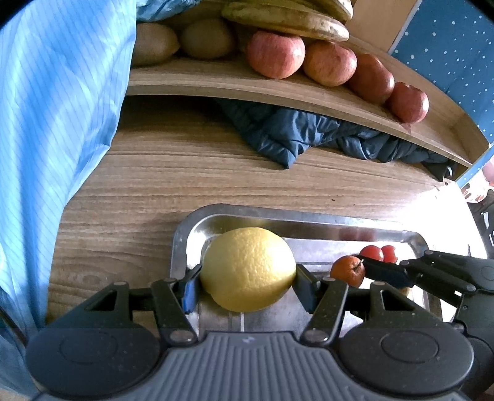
the dimpled lemon how wide
Use cm. Leave out the unit.
=> 5.5
Quick one: depth of the tray in cm? Leave out the unit.
=> 20.8
